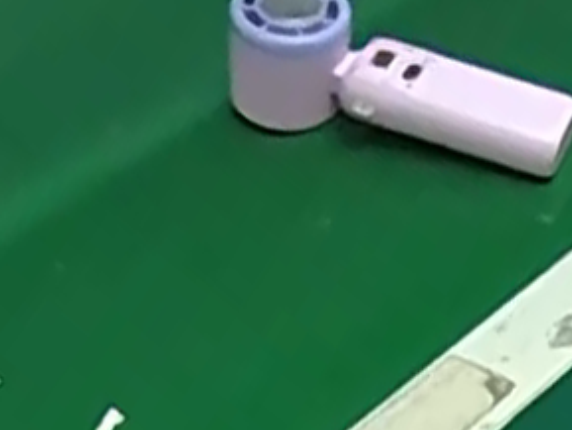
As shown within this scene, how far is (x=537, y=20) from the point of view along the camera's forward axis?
131.8 cm

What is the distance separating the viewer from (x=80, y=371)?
0.65 m

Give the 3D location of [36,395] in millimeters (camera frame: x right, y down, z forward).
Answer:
(-118, 86, 658)

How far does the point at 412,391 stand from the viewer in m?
0.52

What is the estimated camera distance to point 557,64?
4.461 feet

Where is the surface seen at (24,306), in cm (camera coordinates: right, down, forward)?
(-12.1, 4.2, 64.3)

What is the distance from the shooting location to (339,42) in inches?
24.78

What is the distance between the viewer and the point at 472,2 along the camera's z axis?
1.30 metres

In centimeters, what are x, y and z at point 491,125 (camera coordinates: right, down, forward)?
(9.1, -4.0, 60.3)

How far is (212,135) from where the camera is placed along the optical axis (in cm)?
65.6

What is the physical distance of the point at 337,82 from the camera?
632 mm

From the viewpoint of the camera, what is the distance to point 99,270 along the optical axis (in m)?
0.65
